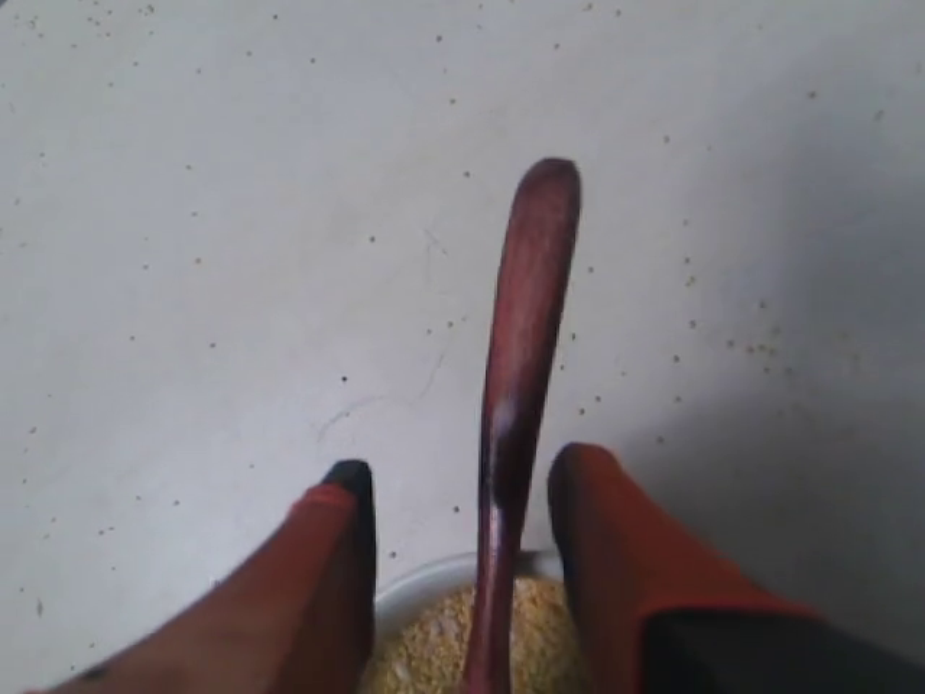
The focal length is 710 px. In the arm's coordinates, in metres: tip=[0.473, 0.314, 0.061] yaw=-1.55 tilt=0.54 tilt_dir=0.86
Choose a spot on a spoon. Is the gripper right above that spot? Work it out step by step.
Spoon: pixel (547, 198)
Where the gripper would land: (506, 491)
Offset right in the image ≈ 0.006 m
Offset up in the image ≈ 0.056 m
Image right, in the arm's axes = (cos(yaw), sin(yaw)) = (cos(-1.55), sin(-1.55)) = (0.021, -1.000)
Image up, in the arm's axes = (-sin(yaw), cos(yaw)) = (1.000, 0.021)
Move = offset right × image right + offset up × image up = 0.006 × (0.021, -1.000) + 0.056 × (1.000, 0.021) = (0.056, -0.005) m
Goal = tip + move = (0.473, 0.314) + (0.056, -0.005) = (0.529, 0.309) m
Distance to move = √(0.056² + (-0.005)²) = 0.056 m
Lined up (within 0.02 m)? 0.056 ≥ 0.02, so no
